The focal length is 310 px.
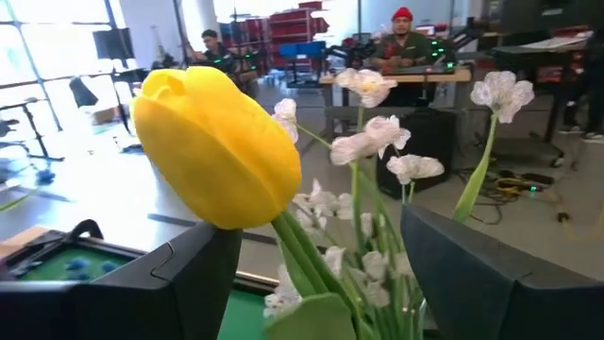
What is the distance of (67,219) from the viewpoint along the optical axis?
2426 millimetres

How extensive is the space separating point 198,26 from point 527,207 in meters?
4.067

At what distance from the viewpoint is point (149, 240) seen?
6.836 feet

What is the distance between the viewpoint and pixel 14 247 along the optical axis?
648 mm

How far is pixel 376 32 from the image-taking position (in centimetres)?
320.9

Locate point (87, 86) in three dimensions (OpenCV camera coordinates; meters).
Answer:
(-2.960, -1.114, 4.215)

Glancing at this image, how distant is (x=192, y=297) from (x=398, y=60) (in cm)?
305.8

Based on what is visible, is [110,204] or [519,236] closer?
[519,236]

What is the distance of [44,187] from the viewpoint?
299.7 cm

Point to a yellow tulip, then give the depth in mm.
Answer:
(216, 146), 74 mm

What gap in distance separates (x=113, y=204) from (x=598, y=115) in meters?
4.391

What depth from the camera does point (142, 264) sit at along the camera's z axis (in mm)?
63

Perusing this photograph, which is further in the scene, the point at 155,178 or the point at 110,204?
the point at 155,178

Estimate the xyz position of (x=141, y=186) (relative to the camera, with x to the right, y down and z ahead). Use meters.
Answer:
(-1.500, 0.185, 2.872)

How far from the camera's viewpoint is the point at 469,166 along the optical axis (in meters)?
2.638

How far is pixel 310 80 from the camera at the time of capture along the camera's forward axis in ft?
18.832

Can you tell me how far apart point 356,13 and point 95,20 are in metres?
3.599

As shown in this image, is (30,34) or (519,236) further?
(30,34)
